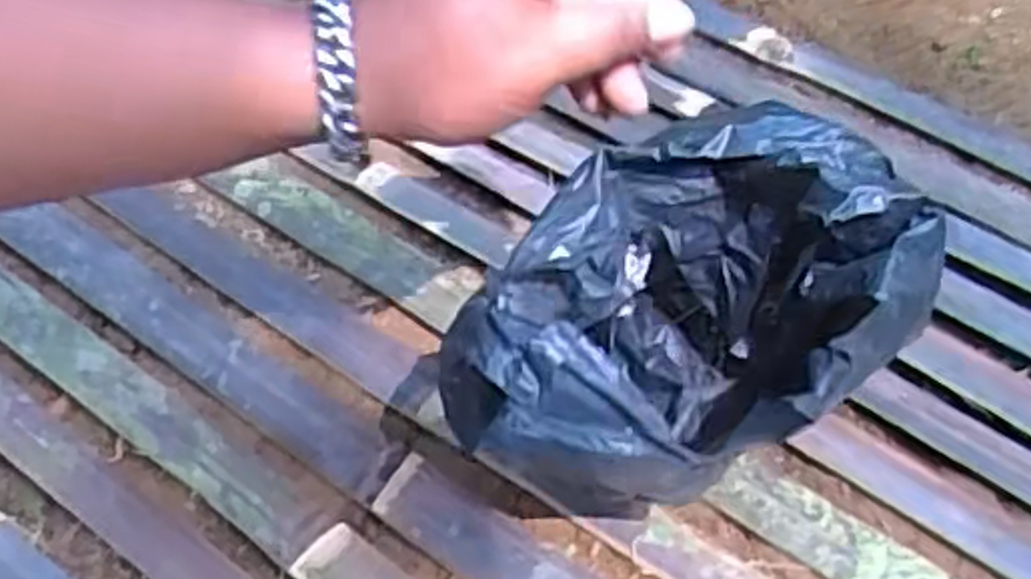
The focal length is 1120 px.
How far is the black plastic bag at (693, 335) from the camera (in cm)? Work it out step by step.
Opposite edges: (507, 480), (856, 134)
Actual size ≈ 20.2 cm
Size in the image = √((856 - 507)² + (480 - 134)²) = 491 px
Distance = focal length × actual size / size in the image = 1120 × 20.2 / 491 = 46.1 cm
